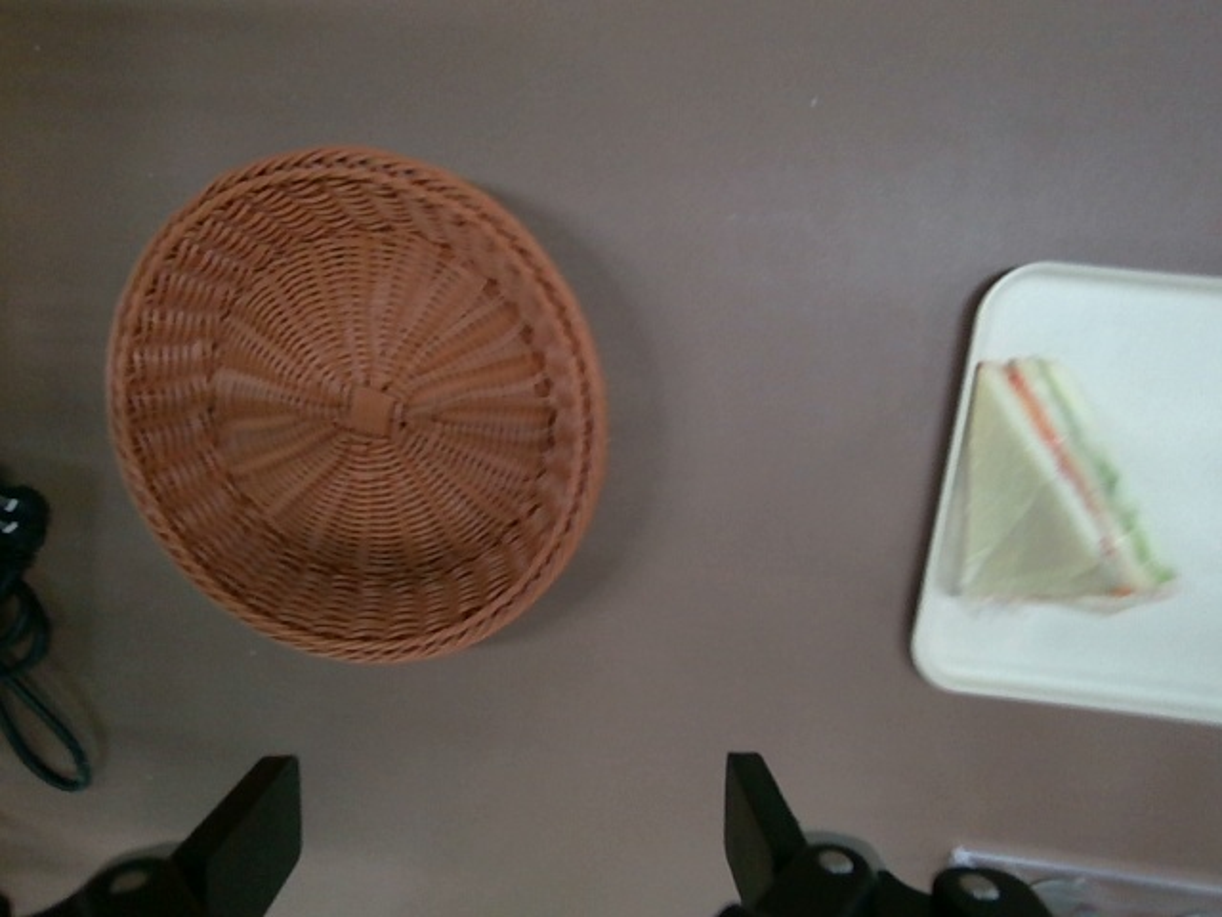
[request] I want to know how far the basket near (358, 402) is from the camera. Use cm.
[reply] ~45.6 centimeters.
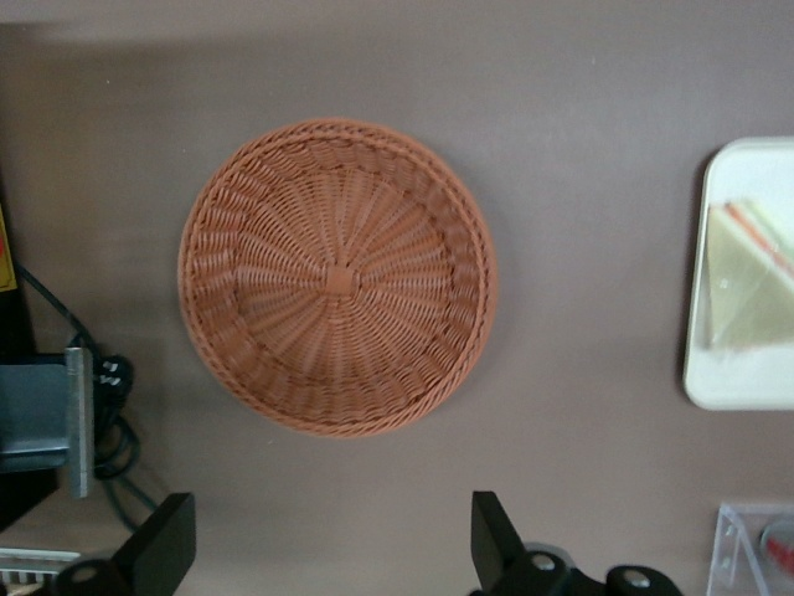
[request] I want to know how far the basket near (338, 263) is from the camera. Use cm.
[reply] ~47.5 centimeters.
